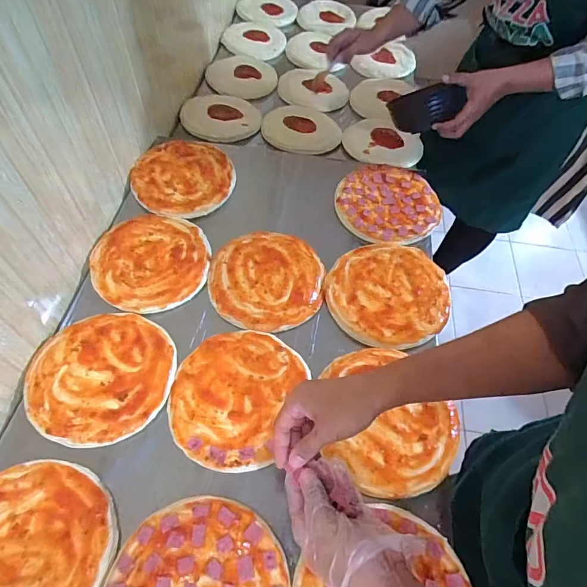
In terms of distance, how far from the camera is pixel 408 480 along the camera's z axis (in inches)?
19.48

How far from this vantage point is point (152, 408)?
0.546 meters

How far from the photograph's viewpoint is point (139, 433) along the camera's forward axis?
532 mm

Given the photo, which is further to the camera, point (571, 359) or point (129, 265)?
point (129, 265)

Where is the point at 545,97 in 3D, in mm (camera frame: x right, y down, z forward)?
(525, -408, 804)

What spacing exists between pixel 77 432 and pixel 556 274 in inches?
81.04

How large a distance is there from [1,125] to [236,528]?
0.552 m

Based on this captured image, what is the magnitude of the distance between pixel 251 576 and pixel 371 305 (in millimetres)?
408

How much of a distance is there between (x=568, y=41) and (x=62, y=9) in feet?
2.859

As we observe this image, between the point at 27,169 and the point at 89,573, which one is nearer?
the point at 89,573

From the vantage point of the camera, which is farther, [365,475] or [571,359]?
[365,475]

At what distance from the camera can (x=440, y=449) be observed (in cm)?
51.9

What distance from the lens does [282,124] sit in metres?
0.973

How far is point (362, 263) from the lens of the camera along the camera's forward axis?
68.5cm

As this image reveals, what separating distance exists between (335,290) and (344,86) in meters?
0.752

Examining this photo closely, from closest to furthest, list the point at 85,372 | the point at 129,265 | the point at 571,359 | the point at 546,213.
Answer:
the point at 571,359 → the point at 85,372 → the point at 129,265 → the point at 546,213

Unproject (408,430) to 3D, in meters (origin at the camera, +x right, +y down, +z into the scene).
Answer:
(0.159, 0.190, 0.536)

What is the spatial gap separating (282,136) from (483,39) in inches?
20.35

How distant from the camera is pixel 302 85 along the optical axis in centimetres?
109.1

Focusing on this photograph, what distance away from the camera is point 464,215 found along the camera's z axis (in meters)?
1.183

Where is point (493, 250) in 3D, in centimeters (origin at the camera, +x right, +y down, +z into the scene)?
(95.8, -20.4, 184.6)

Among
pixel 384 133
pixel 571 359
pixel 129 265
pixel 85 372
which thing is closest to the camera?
pixel 571 359

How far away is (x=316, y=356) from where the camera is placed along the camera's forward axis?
612 millimetres
